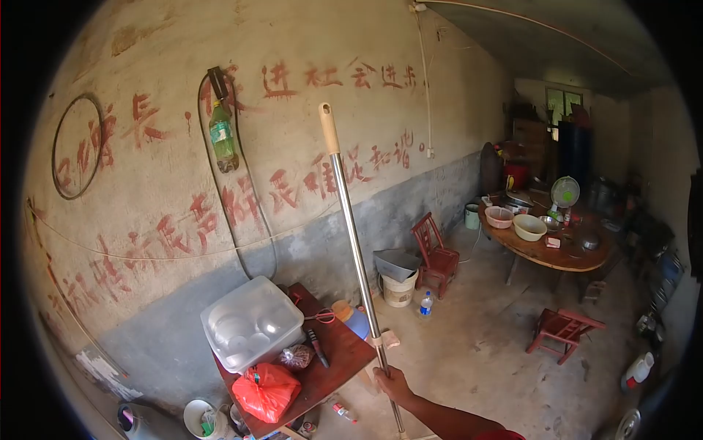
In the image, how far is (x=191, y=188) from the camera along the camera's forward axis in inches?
30.43

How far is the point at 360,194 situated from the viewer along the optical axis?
1.493m

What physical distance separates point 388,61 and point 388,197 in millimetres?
1066

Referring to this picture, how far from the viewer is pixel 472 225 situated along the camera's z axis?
283.3 cm

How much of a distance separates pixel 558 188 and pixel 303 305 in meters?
2.283

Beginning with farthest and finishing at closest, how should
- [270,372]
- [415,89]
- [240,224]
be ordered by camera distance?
[415,89] > [240,224] > [270,372]

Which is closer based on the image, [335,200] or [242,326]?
[242,326]

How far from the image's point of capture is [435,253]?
1989mm

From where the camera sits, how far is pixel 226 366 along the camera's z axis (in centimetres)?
64.3

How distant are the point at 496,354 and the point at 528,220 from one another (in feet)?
3.669

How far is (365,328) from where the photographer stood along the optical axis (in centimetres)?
131.1

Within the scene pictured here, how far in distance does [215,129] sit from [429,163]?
70.23 inches

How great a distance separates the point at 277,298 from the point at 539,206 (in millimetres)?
2243

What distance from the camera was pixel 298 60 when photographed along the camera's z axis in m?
0.926

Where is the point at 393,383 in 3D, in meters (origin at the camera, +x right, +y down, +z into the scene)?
(0.069, 0.370, 0.430)

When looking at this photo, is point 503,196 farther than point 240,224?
Yes

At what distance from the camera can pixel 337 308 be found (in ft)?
4.134

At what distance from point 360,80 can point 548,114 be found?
511.8 cm

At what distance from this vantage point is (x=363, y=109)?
1.337m

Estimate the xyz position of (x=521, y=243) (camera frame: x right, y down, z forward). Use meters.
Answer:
(1.214, 0.133, 1.419)

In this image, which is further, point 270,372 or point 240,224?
point 240,224

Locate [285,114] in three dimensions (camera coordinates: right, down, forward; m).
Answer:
(-0.403, -0.571, 1.005)

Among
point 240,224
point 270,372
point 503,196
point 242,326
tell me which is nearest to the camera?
point 270,372
